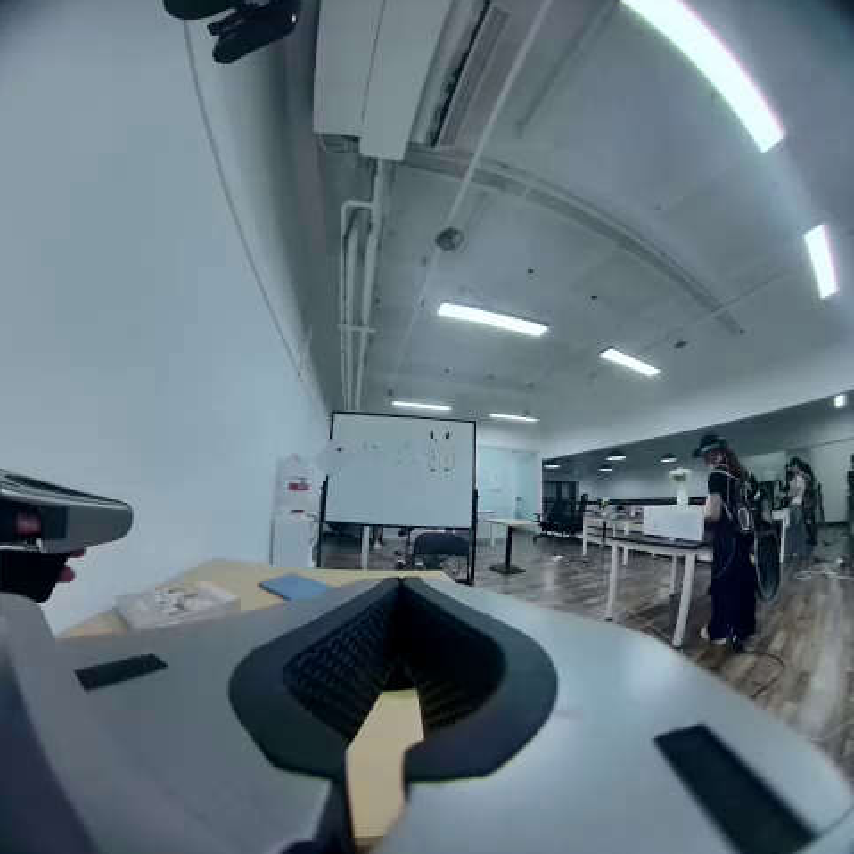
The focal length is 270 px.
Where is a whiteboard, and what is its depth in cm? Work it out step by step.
Location: (403, 473)
Endpoints: (323, 467), (472, 474)
Apparent size = sqrt((472 - 323)^2 + (474 - 467)^2) = 149 px
Actual size: about 119.4 cm
Distance from the camera = focal length * actual size / apparent size = 270 * 119.4 / 149 = 216.4 cm
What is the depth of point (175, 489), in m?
0.742
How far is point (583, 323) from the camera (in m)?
3.255
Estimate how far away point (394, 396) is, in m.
5.619
